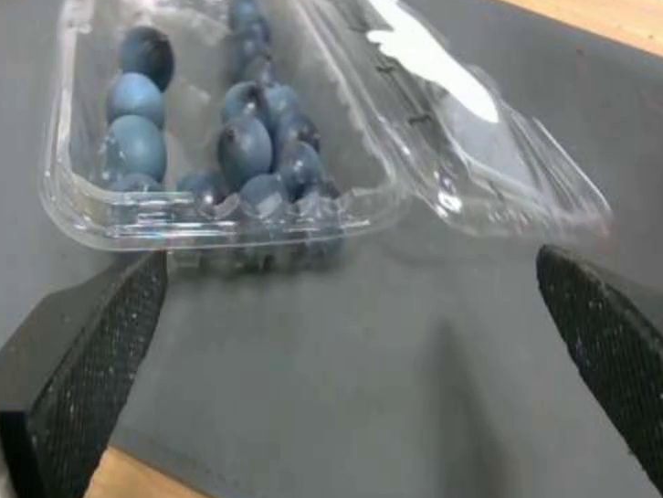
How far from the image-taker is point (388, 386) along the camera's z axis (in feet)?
0.430

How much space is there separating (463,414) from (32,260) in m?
0.133

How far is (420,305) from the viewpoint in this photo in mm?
153

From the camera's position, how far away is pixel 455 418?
0.129m

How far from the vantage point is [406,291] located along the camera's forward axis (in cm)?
15.5

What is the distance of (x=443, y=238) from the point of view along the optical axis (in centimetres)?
17.7

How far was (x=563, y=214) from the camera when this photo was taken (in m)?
0.204

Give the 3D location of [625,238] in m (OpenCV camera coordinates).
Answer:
(0.132, -0.003, 0.203)

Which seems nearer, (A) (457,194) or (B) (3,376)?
(B) (3,376)

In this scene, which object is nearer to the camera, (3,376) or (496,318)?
(3,376)

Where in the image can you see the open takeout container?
[214,113]

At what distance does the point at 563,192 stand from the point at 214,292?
0.557ft

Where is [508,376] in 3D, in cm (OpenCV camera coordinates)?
(5.5, 3.0, 14.2)

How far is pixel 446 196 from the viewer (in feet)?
0.633

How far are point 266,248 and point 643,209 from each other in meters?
0.190

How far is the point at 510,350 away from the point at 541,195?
0.273 feet

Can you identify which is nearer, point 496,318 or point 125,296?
point 125,296

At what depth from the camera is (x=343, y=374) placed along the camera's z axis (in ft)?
0.427
